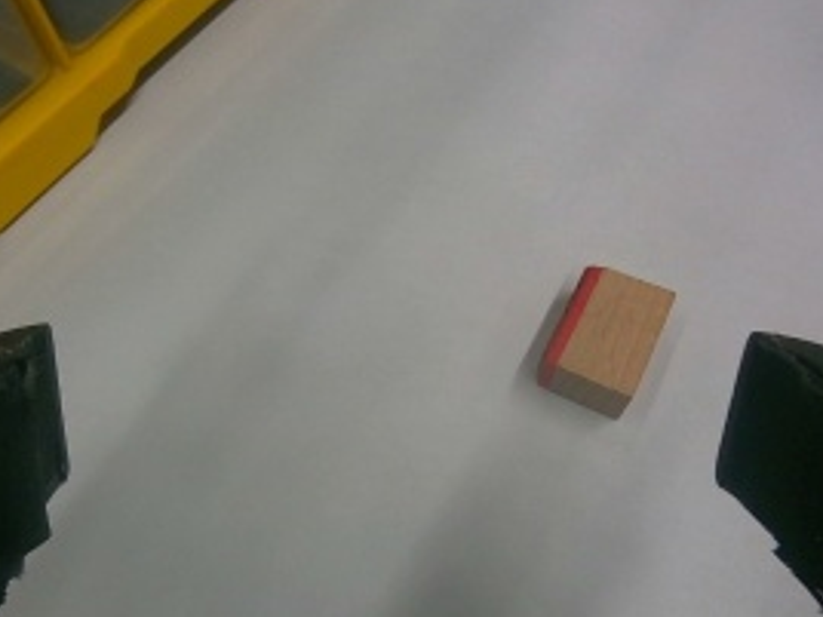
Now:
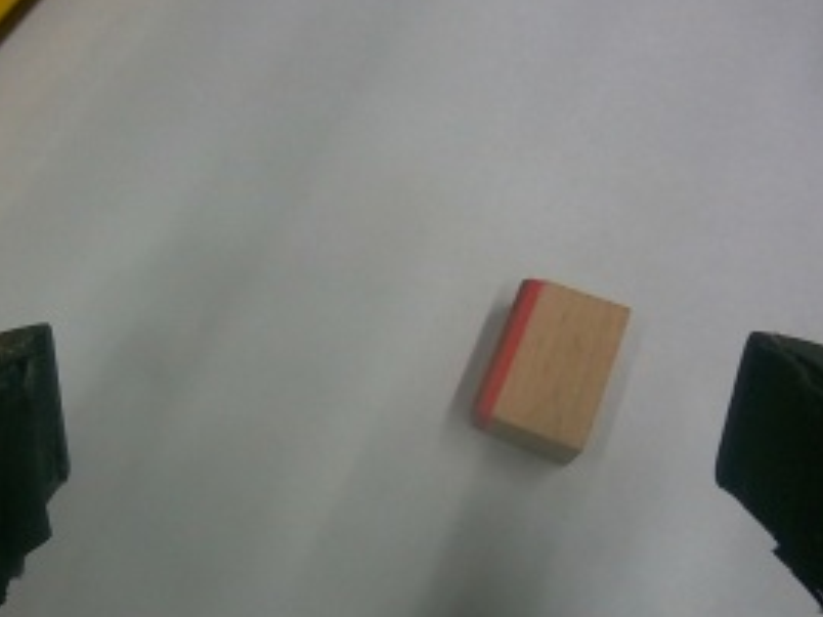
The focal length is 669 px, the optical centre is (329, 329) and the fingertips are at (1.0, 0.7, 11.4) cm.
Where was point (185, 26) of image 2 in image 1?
[313, 62]
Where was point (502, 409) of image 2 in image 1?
[565, 362]
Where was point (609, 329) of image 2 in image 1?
[657, 308]
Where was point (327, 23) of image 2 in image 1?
[431, 63]
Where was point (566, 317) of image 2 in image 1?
[622, 296]
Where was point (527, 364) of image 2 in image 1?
[587, 330]
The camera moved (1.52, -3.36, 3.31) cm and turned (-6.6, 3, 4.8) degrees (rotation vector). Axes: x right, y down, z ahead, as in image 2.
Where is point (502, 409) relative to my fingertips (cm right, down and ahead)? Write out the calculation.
In image 1: (565, 362)
Lens distortion: small
Without the rotation = (565, 362) rotated by (6.6, -3, -4.8) degrees = (526, 267)
Parallax in y = 267 - 409 = -142 px
Pixels from centre = 267 - 329 = -62 px
Depth = (focal length × move down - pixels from centre × move ahead) / parallax = (669 × (-3.36) - (-62) × 3.31) / (-142) = (-2247.84 - (-205.22)) / (-142) = -2042.62 / (-142) = 14.4 cm
Right of the camera = (x - centre x) × depth / focal length = (502 - 329) × 14.4 / 669 = 3.7 cm
Down from the camera = (y - centre y) × depth / focal length = (409 - 329) × 14.4 / 669 = 1.7 cm
From the fingertips = (right, down, depth) - fingertips = (3.7, 1.7, 14.4) - (1.0, 0.7, 11.4) = (2.7, 1.0, 3.0) cm
Would the fingertips close on that exact spot? no
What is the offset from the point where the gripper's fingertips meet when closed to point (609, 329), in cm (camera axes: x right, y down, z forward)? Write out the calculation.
In image 1: (657, 308)
Lens distortion: small
Without the rotation = (657, 308) rotated by (6.6, -3, -4.8) degrees = (612, 206)
Parallax in y = 206 - 329 = -123 px
Pixels from centre = 206 - 329 = -123 px
Depth = (focal length × move down - pixels from centre × move ahead) / parallax = (669 × (-3.36) - (-123) × 3.31) / (-123) = (-2247.84 - (-407.13)) / (-123) = -1840.71 / (-123) = 15.0 cm
Right of the camera = (x - centre x) × depth / focal length = (609 - 329) × 15.0 / 669 = 6.3 cm
Down from the camera = (y - centre y) × depth / focal length = (329 - 329) × 15.0 / 669 = 0.0 cm
From the fingertips = (right, down, depth) - fingertips = (6.3, 0.0, 15.0) - (1.0, 0.7, 11.4) = (5.3, -0.7, 3.6) cm
Would the fingertips close on that exact spot? no
